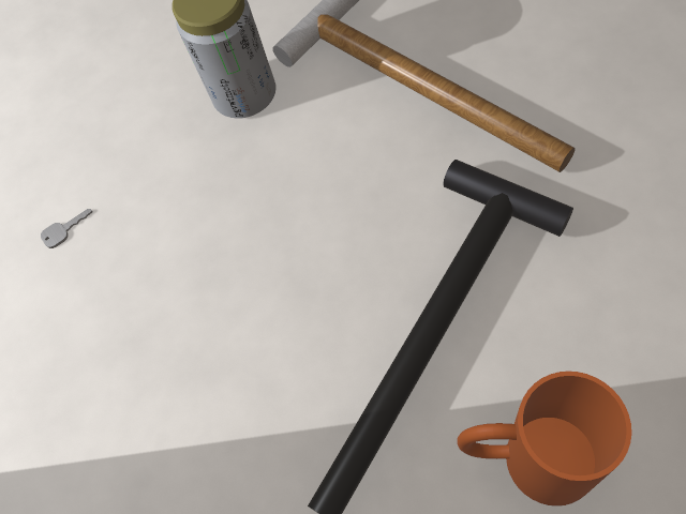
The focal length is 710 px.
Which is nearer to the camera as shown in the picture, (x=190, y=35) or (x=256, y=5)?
(x=190, y=35)

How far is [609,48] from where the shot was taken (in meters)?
0.684

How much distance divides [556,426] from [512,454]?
6.8 centimetres

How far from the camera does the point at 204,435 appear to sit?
568 mm

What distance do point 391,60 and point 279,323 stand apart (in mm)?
280

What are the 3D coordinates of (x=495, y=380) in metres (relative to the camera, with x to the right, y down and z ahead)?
(0.120, 0.098, 0.555)

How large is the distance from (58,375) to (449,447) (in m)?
0.337

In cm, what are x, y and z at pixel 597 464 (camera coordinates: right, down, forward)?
(18.2, 14.8, 50.2)

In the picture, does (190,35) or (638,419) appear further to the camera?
(190,35)

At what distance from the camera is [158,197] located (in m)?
0.680

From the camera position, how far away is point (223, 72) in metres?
0.642

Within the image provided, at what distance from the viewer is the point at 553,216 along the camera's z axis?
58.4 cm

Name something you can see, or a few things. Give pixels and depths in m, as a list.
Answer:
- mug (561,436): 0.525 m
- key (61,230): 0.674 m
- hammer (435,319): 0.557 m

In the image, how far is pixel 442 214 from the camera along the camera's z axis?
628mm

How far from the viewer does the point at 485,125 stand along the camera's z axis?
0.645m

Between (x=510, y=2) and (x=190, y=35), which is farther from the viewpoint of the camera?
(x=510, y=2)

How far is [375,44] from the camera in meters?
0.695

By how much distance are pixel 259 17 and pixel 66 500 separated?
51.5cm
